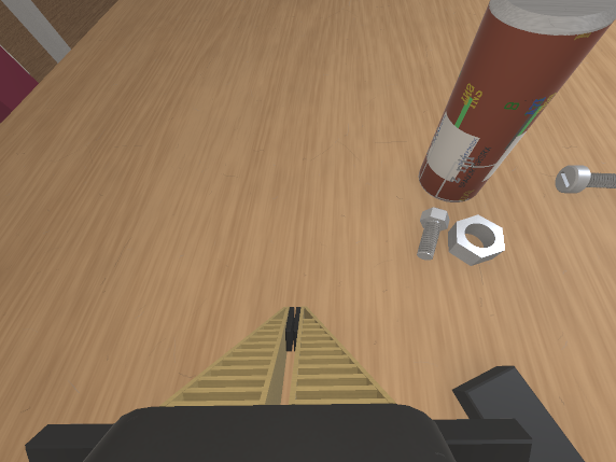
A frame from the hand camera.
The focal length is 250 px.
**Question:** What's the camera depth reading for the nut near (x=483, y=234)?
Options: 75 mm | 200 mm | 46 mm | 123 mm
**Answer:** 200 mm

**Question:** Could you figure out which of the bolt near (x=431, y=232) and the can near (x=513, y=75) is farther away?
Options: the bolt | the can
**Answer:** the bolt

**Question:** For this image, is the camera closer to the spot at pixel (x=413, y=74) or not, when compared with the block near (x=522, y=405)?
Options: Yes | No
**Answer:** No

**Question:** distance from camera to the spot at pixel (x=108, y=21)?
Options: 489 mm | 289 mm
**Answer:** 489 mm

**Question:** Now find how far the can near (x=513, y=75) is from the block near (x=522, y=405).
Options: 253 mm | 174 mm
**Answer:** 174 mm

